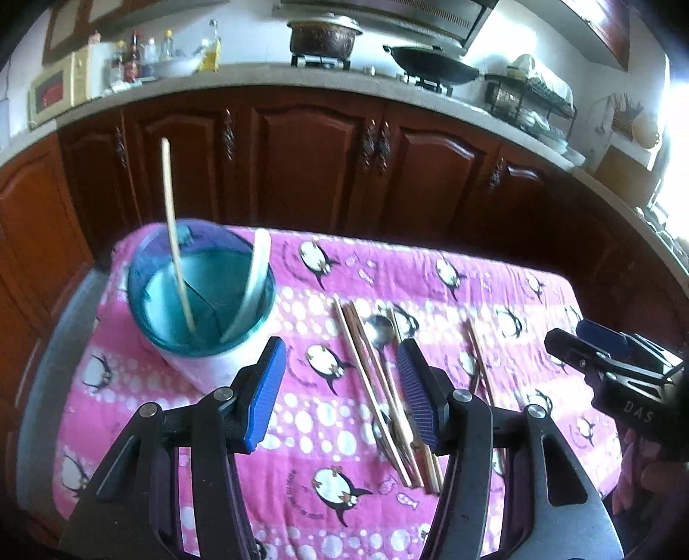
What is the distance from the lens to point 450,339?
328mm

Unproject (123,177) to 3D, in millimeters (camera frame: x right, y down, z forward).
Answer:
(-729, -349, 614)

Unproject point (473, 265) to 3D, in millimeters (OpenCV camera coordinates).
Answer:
(206, -26, 375)

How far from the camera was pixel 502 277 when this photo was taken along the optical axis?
37.6 cm

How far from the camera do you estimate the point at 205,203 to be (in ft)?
2.444

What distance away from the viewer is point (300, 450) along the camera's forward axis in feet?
0.681

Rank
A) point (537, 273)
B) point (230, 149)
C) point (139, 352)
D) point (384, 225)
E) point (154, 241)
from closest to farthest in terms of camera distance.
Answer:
point (154, 241) < point (139, 352) < point (537, 273) < point (230, 149) < point (384, 225)

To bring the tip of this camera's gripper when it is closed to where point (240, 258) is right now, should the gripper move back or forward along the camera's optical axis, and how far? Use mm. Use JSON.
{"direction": "forward", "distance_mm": 90}

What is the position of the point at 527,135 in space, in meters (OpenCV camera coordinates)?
(0.595, -0.467, 0.596)

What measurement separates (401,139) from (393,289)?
51.3 cm

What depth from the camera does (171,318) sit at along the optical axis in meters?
0.195

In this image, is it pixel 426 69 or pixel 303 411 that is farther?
pixel 426 69

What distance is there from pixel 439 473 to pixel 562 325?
36.4 cm

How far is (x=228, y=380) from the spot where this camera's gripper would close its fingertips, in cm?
11.8

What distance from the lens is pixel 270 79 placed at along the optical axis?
1.636 ft

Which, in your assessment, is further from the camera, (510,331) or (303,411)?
(510,331)

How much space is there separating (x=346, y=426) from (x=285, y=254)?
220 mm

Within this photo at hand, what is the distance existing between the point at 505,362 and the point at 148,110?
3.321 ft

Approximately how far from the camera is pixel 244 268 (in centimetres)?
21.9

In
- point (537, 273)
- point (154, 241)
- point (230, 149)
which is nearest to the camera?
point (154, 241)

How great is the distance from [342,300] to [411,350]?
239 millimetres

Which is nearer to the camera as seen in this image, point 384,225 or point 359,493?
point 359,493

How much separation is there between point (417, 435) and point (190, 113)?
850 millimetres

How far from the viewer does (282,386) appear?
0.254m

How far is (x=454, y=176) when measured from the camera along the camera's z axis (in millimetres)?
733

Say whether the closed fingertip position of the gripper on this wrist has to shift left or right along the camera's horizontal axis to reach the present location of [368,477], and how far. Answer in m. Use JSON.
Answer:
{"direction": "right", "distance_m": 0.026}

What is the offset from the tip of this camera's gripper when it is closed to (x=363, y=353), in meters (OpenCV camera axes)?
(0.025, 0.044, 0.159)
